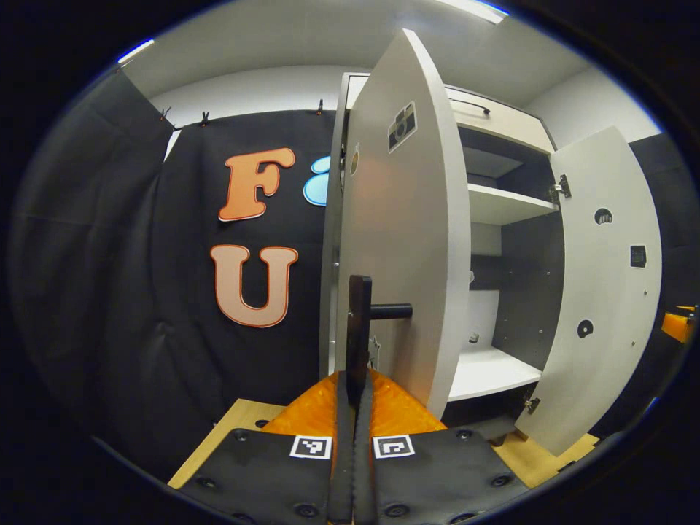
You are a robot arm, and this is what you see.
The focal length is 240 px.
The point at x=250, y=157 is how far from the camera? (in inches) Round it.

10 inches

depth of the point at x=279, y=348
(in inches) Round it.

10 inches

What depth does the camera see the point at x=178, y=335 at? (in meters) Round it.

0.23 meters

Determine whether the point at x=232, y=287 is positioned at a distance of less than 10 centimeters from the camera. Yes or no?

no

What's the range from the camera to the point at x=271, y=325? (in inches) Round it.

10 inches

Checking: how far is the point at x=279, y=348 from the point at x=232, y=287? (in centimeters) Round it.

10 centimeters

